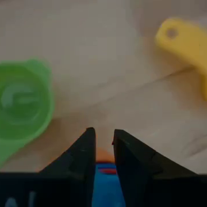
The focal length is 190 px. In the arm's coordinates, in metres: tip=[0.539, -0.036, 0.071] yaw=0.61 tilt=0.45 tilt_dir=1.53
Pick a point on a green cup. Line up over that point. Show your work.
Green cup: at (11, 100)
Going straight down, the gripper lands at: (80, 125)
Error right in the image ≈ -0.059 m
Error up in the image ≈ 0.023 m
Image right, in the arm's axes = (cos(yaw), sin(yaw)) = (cos(0.61), sin(0.61)) = (0.820, 0.573)
Image up, in the arm's axes = (-sin(yaw), cos(yaw)) = (-0.573, 0.820)
Move = error right * image right + error up * image up = -0.059 * (0.820, 0.573) + 0.023 * (-0.573, 0.820) = (-0.062, -0.015) m
Goal = tip + move = (0.539, -0.036) + (-0.062, -0.015) = (0.477, -0.051) m
Length of the move = sqrt((-0.062)^2 + (-0.015)^2) = 0.064 m
Lined up to begin with (within 0.02 m)? 0.064 >= 0.02, so no
